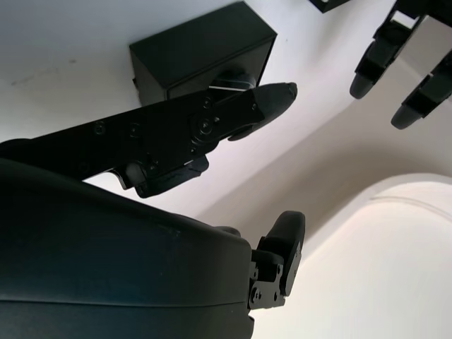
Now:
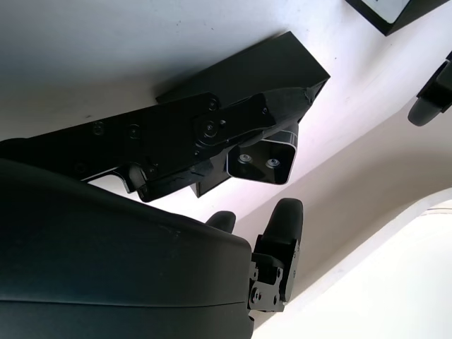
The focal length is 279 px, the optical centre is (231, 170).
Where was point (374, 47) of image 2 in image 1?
[321, 34]
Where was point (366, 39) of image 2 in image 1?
[314, 25]
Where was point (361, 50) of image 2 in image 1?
[310, 35]
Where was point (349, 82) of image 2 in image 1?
[301, 66]
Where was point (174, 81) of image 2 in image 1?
[149, 34]
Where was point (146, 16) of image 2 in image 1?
out of view
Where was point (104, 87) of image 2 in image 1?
[90, 28]
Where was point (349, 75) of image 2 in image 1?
[302, 59]
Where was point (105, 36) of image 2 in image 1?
out of view
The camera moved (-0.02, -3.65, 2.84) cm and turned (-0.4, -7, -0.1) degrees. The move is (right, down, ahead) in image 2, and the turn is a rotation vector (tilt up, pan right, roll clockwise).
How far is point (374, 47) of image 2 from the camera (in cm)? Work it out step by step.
Match in image 1: (321, 34)
Lens distortion: small
Corrected for the turn = (321, 34) rotated by (0.4, 7, 0.1) degrees = (361, 25)
Shift in y = 25 - 47 = -22 px
Pixels from centre = 25 - 170 = -145 px
Depth = (focal length * move down - pixels from centre * move ahead) / shift = (279 * (-3.65) - (-145) * 2.84) / (-22) = (-1018.35 - (-411.8)) / (-22) = -606.55 / (-22) = 27.6 cm
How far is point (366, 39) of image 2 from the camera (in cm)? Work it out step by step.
Match in image 1: (314, 25)
Lens distortion: small
Corrected for the turn = (314, 25) rotated by (0.4, 7, 0.1) degrees = (353, 16)
Shift in y = 16 - 39 = -23 px
Pixels from centre = 16 - 170 = -154 px
Depth = (focal length * move down - pixels from centre * move ahead) / shift = (279 * (-3.65) - (-154) * 2.84) / (-23) = (-1018.35 - (-437.36)) / (-23) = -580.99 / (-23) = 25.3 cm
